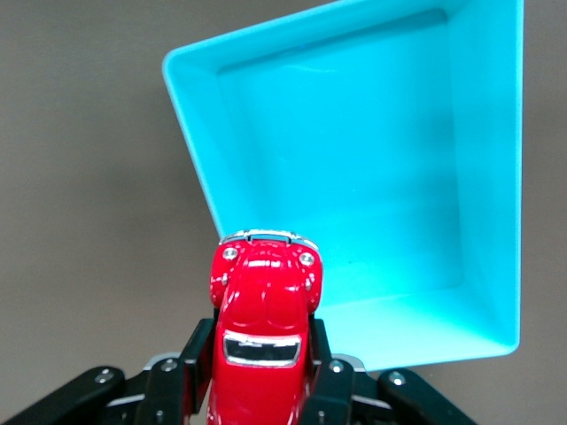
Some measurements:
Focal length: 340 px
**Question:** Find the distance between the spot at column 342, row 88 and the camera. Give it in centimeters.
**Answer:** Around 32.2 centimeters.

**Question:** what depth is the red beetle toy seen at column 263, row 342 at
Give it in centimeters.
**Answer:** Around 12.6 centimeters.

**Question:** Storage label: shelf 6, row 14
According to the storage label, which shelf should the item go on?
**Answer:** The item should go on shelf 6.

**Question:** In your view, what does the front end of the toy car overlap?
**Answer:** The front of the toy car overlaps the edge of the empty blue container.

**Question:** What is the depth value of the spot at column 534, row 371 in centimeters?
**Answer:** Around 41.9 centimeters.

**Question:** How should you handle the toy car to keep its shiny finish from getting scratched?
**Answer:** Hold it gently by its sides and set it down softly rather than dropping it.

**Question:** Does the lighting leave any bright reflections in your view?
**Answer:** Yes, there are bright reflections on the glossy body of the toy car.

